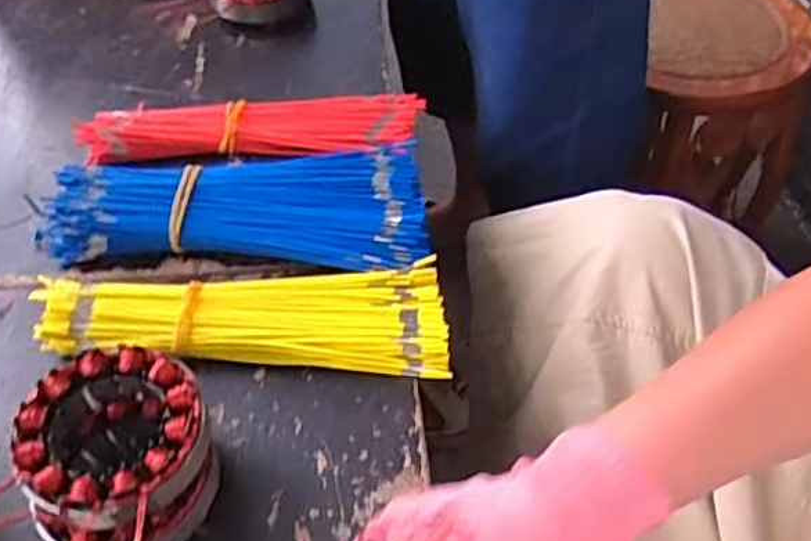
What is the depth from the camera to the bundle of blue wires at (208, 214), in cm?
52.5
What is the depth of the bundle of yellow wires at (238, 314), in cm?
47.7
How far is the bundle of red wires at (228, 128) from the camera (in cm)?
57.9
